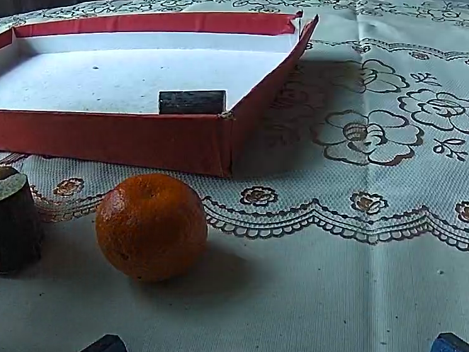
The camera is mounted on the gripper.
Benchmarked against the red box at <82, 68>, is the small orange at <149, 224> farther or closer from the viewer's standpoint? Closer.
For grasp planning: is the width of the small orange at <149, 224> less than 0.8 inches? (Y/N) N.
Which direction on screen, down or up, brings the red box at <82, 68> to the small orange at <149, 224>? Down.
